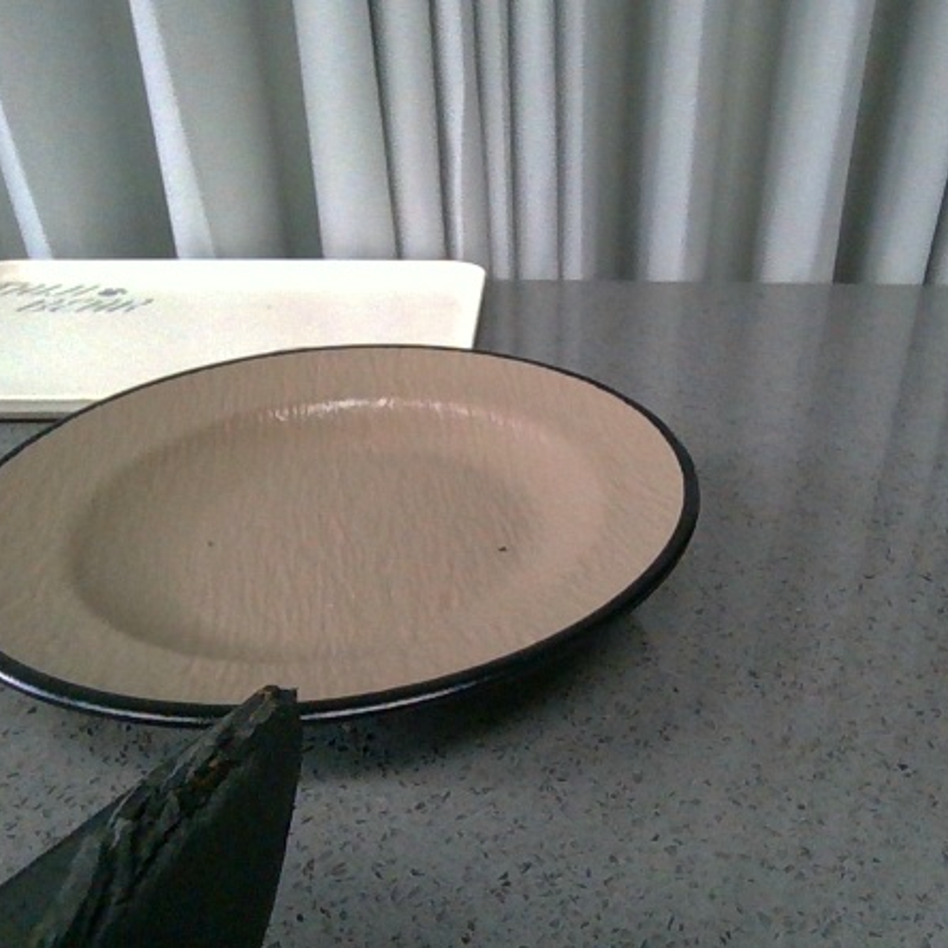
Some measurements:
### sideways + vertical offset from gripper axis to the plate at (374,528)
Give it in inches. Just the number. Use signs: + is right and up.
[-2.8, -3.1]

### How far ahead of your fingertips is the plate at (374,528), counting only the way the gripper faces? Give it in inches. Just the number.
6.9

